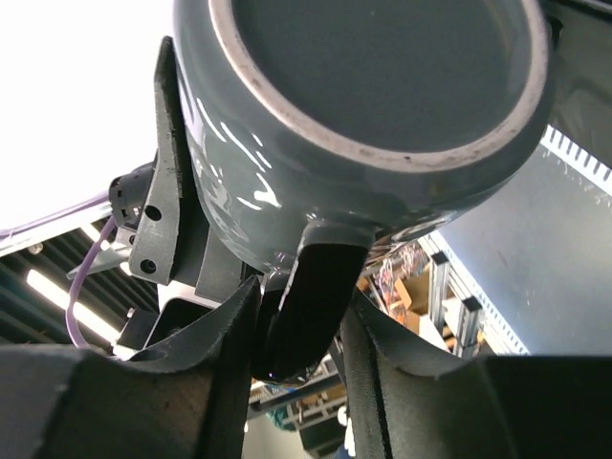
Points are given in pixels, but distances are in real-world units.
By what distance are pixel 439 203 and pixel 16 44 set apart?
0.702 meters

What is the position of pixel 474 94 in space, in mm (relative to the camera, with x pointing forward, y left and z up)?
(72, -32, 26)

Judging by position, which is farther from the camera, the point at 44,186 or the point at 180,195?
the point at 44,186

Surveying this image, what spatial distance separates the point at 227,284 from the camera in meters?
0.185

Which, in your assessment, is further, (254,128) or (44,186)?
(44,186)

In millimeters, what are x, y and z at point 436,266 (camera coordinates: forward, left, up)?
(688, -238, -69)

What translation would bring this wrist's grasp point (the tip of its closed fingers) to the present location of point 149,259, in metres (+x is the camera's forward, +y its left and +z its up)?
(0.028, 0.072, 0.003)

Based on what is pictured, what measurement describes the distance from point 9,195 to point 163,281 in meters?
0.745

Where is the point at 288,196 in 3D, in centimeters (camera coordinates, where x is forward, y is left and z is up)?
(7.3, 0.4, 0.6)

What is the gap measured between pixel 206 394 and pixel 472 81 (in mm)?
75

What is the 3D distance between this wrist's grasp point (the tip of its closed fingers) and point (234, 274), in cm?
4.6

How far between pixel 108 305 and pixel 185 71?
2.814 metres

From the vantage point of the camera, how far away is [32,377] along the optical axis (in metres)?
0.032

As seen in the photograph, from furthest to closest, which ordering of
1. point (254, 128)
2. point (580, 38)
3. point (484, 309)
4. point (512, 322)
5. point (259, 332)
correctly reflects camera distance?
point (484, 309) > point (512, 322) > point (580, 38) > point (259, 332) > point (254, 128)

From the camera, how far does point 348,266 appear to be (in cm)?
8.3

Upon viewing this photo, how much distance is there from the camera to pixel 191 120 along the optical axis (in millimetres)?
81

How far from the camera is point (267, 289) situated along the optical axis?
5.13 inches

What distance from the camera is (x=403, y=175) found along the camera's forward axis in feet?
0.220

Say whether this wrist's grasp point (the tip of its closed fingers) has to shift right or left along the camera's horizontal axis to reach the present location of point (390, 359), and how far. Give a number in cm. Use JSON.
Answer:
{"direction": "right", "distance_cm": 1.6}

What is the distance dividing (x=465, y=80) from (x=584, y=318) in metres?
0.456

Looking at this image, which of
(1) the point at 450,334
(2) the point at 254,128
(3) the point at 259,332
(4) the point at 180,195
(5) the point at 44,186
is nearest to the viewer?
(2) the point at 254,128

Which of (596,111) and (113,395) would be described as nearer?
(113,395)

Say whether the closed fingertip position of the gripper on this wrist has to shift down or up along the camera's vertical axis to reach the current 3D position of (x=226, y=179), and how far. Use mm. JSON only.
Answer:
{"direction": "up", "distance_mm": 29}

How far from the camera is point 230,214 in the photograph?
10.1 centimetres

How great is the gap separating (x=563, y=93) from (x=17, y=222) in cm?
95.0

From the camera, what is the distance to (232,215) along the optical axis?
3.96 inches

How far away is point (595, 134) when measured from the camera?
325 mm
